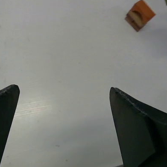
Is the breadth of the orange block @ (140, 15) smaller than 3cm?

Nope.

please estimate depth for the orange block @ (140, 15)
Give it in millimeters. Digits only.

472

